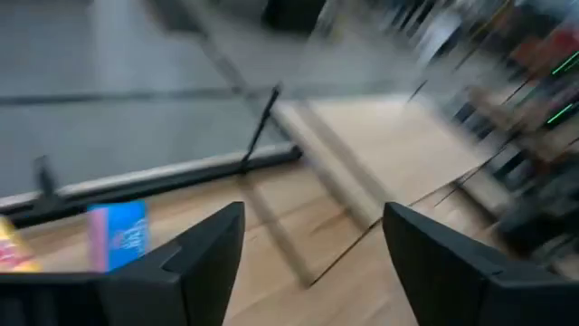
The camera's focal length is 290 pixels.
Operator: Determine whether the spot at pixel column 123, row 248 is located at a distance greater than 9.8 cm from the camera.
Robot: yes
Operator: distance camera the spot at pixel column 458, row 61
Use centimeters.
Robot: 439.1 cm, roughly.
Operator: Is the blue box near column 118, row 234 more in the foreground than the spot at pixel column 122, row 83?
Robot: yes
Operator: Which lies at the greater depth: the spot at pixel column 171, row 234 or the spot at pixel column 278, row 162?
Robot: That would be the spot at pixel column 278, row 162.
Operator: I'm checking: the spot at pixel column 303, row 207 further than 35 cm from the camera?
Robot: yes
Operator: Would you say the spot at pixel column 156, row 208 lies more than 30 cm from where the camera is?
Robot: yes
Operator: Between the spot at pixel column 458, row 61 and the blue box near column 118, row 234, what's the distance? Use centimeters.
Robot: Roughly 520.3 cm in a straight line.
